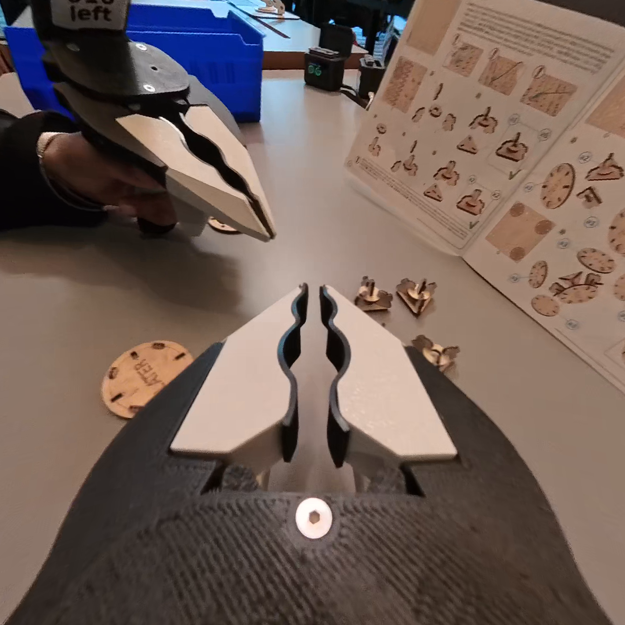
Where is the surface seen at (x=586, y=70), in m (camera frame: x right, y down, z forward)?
(0.187, -0.165, 0.201)

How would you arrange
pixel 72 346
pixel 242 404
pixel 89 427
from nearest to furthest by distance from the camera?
pixel 242 404 < pixel 89 427 < pixel 72 346

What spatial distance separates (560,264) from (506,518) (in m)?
0.244

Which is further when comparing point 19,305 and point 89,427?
point 19,305

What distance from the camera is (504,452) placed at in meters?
0.064

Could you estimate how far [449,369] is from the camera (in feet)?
0.677

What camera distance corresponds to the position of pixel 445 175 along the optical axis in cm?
28.1

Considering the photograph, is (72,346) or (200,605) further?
(72,346)

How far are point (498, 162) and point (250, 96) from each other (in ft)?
1.186

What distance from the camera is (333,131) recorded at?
0.470m

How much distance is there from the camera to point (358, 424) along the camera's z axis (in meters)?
0.070

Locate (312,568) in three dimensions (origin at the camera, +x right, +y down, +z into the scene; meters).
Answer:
(0.000, 0.038, 0.044)

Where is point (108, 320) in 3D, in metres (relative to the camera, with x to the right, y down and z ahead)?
(-0.146, 0.006, 0.212)

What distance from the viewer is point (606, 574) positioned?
0.139 meters

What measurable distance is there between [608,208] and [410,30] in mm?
235

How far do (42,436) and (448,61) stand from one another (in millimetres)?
402

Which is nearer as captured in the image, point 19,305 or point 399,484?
point 399,484

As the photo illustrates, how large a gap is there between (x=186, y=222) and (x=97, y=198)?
101 mm

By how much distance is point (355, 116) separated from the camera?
52.1 centimetres

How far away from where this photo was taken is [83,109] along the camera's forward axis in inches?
6.29

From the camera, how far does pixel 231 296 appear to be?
236 mm

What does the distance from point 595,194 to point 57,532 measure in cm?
37.4

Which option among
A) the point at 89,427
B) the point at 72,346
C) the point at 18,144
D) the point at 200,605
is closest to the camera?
the point at 200,605
